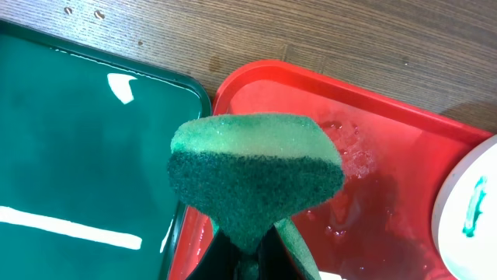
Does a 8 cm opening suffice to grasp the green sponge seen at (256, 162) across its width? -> Yep.
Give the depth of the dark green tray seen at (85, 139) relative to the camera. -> I'd estimate 20 cm.
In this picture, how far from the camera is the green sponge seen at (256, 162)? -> I'd estimate 7 cm.
